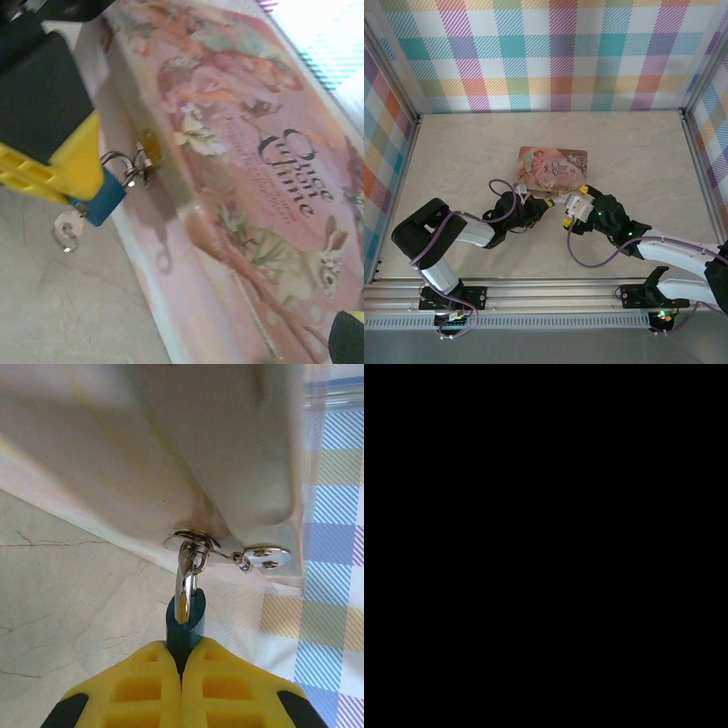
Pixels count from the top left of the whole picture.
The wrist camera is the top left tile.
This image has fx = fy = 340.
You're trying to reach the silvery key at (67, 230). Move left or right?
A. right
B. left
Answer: B
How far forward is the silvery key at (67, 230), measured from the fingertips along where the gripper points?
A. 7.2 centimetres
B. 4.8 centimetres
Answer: A
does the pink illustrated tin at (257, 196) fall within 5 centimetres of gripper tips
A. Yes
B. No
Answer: B
